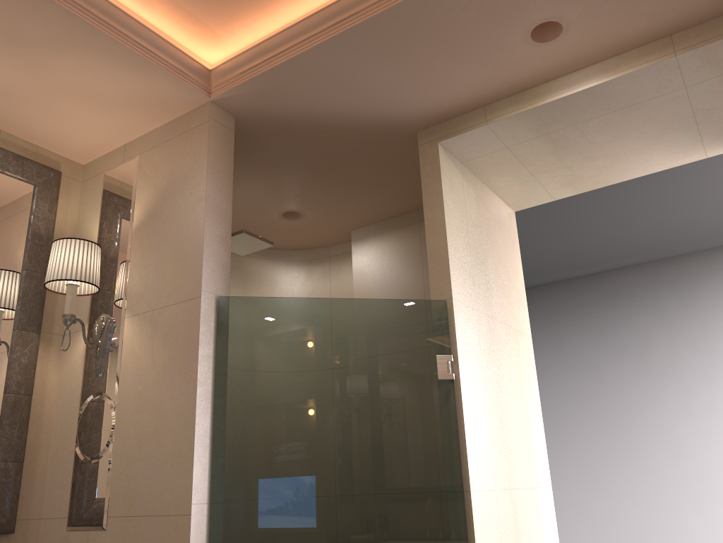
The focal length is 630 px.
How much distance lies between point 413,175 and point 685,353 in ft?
8.51

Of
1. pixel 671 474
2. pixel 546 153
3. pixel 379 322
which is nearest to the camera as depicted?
pixel 546 153

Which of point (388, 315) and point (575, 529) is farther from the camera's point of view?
point (388, 315)

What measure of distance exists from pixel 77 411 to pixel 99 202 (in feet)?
2.63

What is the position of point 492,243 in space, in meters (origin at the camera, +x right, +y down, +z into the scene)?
(0.55, -0.12, 2.65)

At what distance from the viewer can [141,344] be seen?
207 centimetres

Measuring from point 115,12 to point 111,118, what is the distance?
502 millimetres

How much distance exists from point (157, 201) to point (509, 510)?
5.41 feet

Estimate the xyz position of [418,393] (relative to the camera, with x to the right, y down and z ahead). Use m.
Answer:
(0.51, 1.08, 5.57)

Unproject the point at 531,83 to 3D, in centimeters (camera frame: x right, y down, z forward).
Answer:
(59, -66, 219)

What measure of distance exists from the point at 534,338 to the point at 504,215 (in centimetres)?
220

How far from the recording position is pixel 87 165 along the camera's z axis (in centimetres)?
257

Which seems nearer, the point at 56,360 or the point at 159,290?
the point at 159,290

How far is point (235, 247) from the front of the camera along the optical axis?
9.10 ft

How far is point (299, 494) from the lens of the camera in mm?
5094

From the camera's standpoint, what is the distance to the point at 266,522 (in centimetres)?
489

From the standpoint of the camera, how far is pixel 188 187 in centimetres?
215

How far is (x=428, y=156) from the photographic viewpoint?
239 cm

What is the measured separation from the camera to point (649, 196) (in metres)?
3.45

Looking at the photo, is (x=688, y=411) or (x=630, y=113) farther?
(x=688, y=411)

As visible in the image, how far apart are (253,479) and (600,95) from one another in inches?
158

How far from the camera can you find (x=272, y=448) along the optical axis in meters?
5.20

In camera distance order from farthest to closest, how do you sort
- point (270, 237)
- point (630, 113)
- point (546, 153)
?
1. point (270, 237)
2. point (546, 153)
3. point (630, 113)
